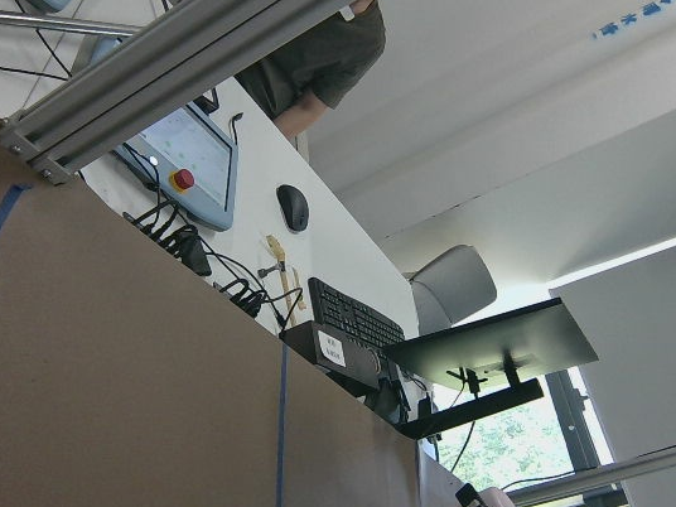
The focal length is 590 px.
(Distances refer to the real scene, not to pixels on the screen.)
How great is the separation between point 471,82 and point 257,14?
2341 mm

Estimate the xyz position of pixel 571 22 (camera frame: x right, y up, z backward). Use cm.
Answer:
(99.1, 98.1, -247.4)

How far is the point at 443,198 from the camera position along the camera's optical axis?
2403mm

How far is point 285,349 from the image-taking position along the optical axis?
0.808 metres

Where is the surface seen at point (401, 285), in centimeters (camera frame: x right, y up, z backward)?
(19.0, -9.6, -174.4)

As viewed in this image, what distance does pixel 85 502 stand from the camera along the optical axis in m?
0.457

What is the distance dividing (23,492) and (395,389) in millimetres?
909

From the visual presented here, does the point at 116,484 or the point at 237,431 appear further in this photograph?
the point at 237,431

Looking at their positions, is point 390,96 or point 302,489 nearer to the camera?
point 302,489

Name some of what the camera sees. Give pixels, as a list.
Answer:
- window (506, 447)

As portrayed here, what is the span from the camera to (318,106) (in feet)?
5.440

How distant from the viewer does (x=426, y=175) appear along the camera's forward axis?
2.511 meters

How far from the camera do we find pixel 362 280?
1.472 m

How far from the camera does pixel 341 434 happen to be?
2.786 ft

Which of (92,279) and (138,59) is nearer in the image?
(138,59)

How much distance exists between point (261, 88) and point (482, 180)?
1.093 meters

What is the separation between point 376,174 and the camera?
2668 mm

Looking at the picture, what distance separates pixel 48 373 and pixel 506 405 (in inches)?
35.58
